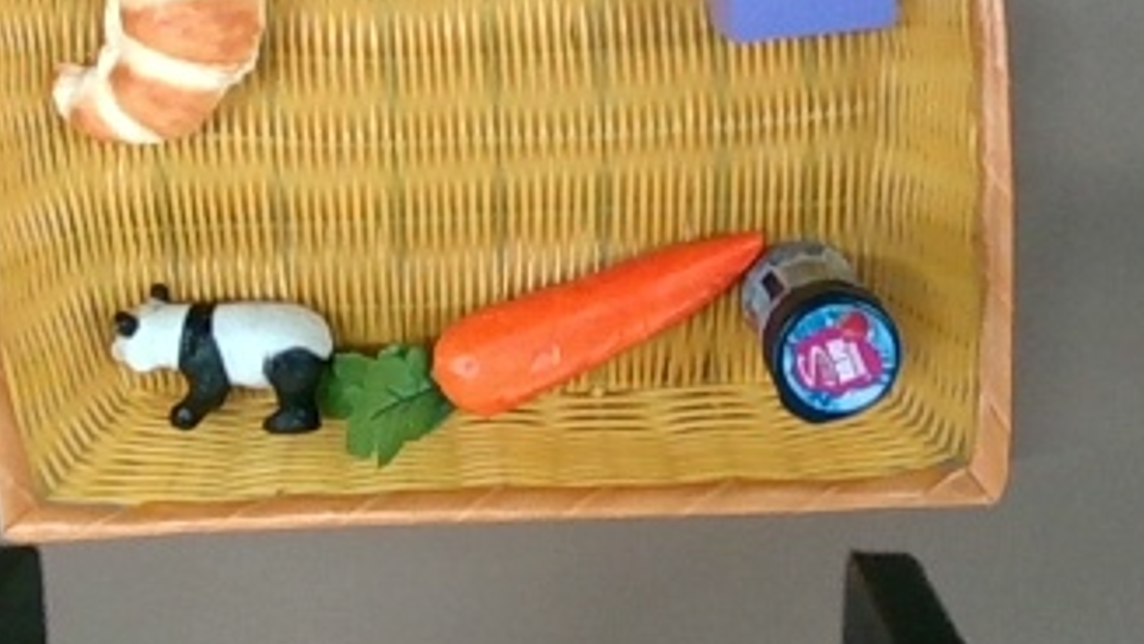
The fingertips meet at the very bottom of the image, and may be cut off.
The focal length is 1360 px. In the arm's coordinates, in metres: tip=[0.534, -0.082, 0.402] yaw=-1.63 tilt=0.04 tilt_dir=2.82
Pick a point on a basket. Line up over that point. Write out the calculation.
Basket: pixel (498, 103)
Spot straight below the gripper: (514, 152)
Offset right in the picture: about -0.006 m
Offset up in the picture: about 0.021 m
Picture right, in the arm's axes = (cos(yaw), sin(yaw)) = (cos(-1.63), sin(-1.63)) = (-0.059, -0.998)
Picture up, in the arm's axes = (-sin(yaw), cos(yaw)) = (0.998, -0.059)
Move = offset right * picture right + offset up * picture up = -0.006 * (-0.059, -0.998) + 0.021 * (0.998, -0.059) = (0.021, 0.005) m
Goal = tip + move = (0.534, -0.082) + (0.021, 0.005) = (0.555, -0.077) m
Distance to move = sqrt(0.021^2 + 0.005^2) = 0.022 m
Lined up to begin with (within 0.02 m)? 0.022 >= 0.02, so no
